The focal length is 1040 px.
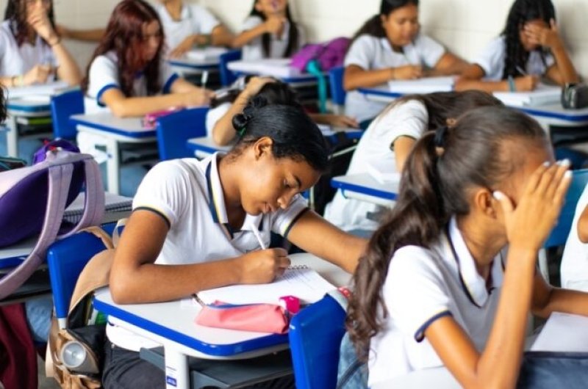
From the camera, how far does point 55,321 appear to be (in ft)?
7.80

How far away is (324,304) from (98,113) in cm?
292

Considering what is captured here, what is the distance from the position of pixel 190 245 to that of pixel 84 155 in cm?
46

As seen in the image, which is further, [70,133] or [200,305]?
[70,133]

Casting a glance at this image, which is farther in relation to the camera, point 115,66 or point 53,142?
point 115,66

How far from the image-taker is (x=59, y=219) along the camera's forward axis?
249 centimetres

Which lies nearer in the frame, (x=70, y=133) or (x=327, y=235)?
(x=327, y=235)

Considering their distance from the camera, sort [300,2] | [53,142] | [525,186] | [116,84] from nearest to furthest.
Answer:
1. [525,186]
2. [53,142]
3. [116,84]
4. [300,2]

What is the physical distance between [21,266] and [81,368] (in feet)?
1.07

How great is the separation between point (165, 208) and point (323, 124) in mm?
2237

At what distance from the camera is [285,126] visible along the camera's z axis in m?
2.17

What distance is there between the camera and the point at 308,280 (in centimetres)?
220

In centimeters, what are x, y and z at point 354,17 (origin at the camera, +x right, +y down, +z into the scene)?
(37, -107, 631)

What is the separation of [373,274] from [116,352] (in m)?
0.75

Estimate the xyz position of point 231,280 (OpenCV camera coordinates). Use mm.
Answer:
(-128, 176, 2127)

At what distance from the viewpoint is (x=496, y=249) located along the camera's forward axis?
175cm

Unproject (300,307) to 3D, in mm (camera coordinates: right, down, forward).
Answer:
(12, 219, 2027)

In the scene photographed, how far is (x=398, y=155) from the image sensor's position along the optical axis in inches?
123

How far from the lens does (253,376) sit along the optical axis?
200 centimetres

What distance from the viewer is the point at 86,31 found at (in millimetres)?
7133

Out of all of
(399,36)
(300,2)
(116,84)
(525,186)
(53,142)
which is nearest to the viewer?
(525,186)

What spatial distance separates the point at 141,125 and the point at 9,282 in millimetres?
1913

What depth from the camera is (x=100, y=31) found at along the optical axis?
7.15m
